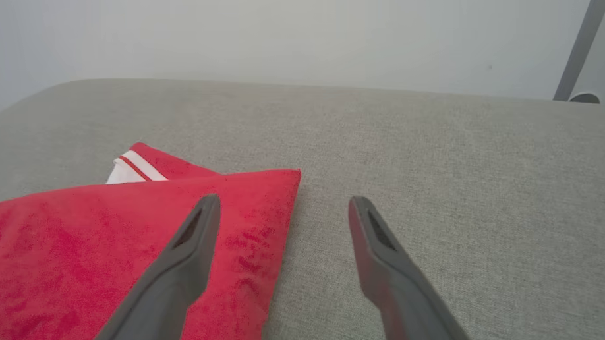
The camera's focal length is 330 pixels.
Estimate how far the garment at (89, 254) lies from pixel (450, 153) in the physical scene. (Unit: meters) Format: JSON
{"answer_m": 0.265}

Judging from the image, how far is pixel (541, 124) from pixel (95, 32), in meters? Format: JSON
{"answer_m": 0.810}

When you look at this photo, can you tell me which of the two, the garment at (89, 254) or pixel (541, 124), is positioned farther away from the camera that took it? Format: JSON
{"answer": "pixel (541, 124)"}

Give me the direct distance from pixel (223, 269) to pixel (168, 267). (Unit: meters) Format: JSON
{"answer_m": 0.093}

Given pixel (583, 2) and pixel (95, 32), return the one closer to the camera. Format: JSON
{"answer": "pixel (583, 2)"}

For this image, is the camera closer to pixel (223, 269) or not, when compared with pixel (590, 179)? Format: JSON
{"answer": true}

